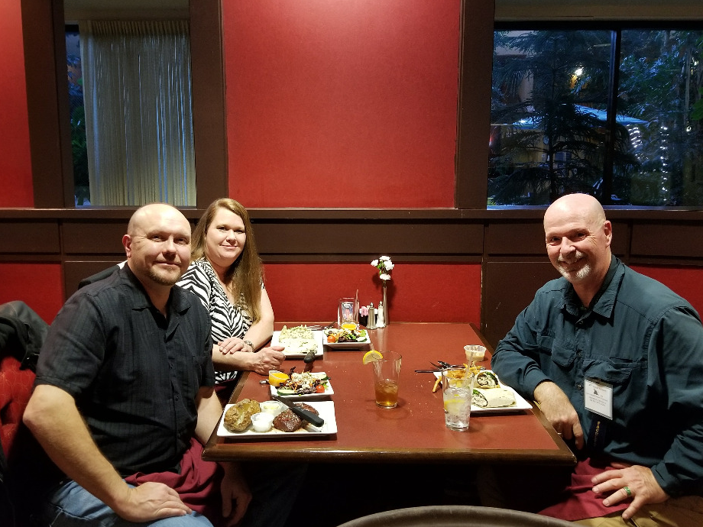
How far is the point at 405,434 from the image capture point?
1.42 metres

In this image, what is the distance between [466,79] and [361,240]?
1055 mm

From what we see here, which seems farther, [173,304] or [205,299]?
[205,299]

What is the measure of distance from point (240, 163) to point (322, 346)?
4.03 feet

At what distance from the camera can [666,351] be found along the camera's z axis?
151 cm

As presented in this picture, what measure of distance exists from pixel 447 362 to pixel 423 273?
0.92 metres

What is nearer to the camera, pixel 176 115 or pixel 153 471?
pixel 153 471

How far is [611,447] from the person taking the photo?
1611 millimetres

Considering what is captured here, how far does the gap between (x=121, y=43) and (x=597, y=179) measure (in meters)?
5.75

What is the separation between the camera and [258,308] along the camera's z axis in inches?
95.9

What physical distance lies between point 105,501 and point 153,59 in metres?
6.15

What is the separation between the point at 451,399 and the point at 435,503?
1376 millimetres

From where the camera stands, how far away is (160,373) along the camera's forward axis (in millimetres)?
1529

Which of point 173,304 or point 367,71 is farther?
point 367,71

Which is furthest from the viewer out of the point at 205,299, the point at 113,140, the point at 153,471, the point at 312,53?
the point at 113,140

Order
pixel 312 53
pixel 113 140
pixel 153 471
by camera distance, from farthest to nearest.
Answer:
pixel 113 140
pixel 312 53
pixel 153 471

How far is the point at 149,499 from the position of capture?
53.2 inches

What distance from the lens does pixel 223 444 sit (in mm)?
1352

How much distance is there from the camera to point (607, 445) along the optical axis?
1.63m

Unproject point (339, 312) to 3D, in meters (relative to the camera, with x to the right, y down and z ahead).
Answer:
(-0.06, 0.26, 2.61)

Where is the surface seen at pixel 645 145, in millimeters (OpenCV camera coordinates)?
(2925, -1178, 5041)

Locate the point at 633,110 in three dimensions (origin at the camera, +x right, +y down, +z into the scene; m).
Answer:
(2.77, -1.51, 4.96)

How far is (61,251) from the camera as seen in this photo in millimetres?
2854
